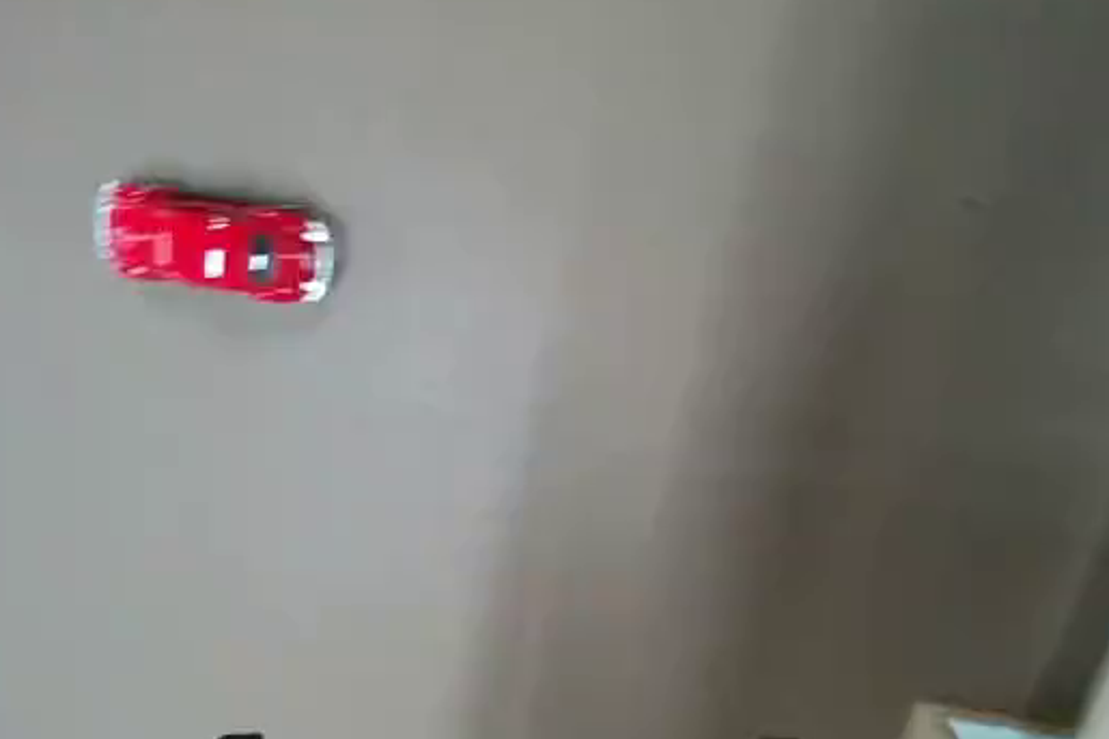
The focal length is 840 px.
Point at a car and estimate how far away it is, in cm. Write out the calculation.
Position in the image: (214, 242)
Edges: (95, 222), (335, 261)
Span in pixels = sqrt((335 - 95)^2 + (261 - 222)^2) = 243 px
Actual span ≈ 11.5 cm
Depth = focal length * actual span / span in pixels = 840 * 11.5 / 243 = 39.8 cm
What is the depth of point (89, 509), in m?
0.481
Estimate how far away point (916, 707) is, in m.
0.467
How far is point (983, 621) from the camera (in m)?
0.446
